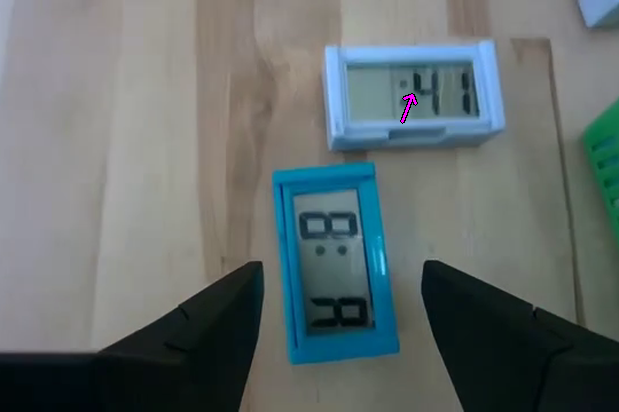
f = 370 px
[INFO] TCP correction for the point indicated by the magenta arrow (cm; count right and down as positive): +2.6, -4.9
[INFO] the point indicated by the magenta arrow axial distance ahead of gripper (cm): 4.1
